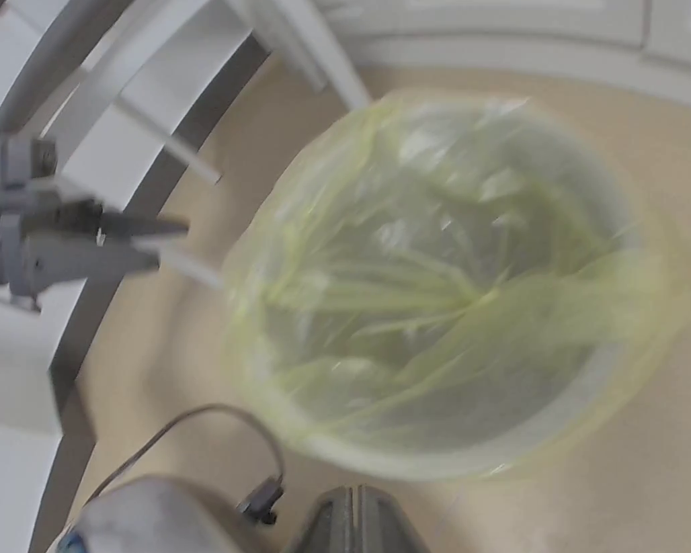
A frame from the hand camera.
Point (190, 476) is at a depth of 508 mm.
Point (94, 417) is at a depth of 730 mm.
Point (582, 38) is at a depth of 375 mm.
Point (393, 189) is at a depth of 252 mm.
